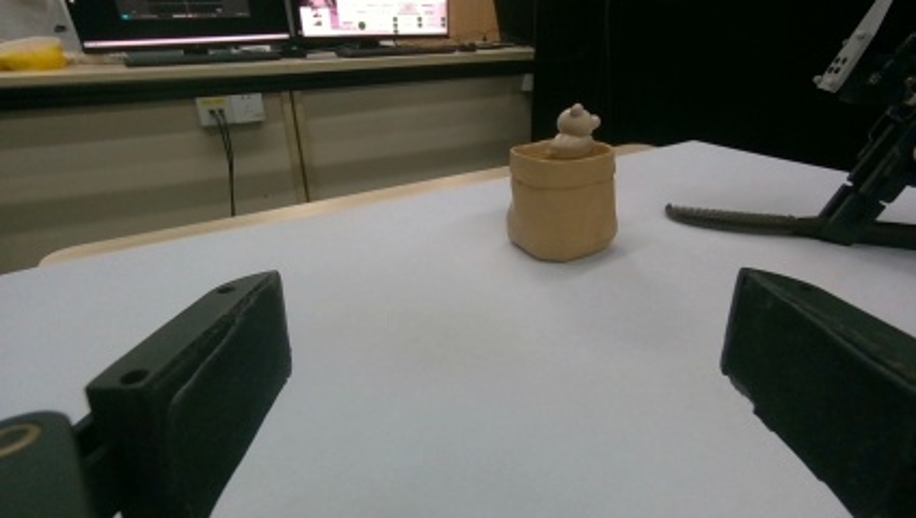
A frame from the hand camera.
Q1. I'd like to know the width of the cup at [562, 199].
A1. 7.6 centimeters.

Q2. Let me know the depth of the cup at [562, 199].
A2. 33.3 centimeters.

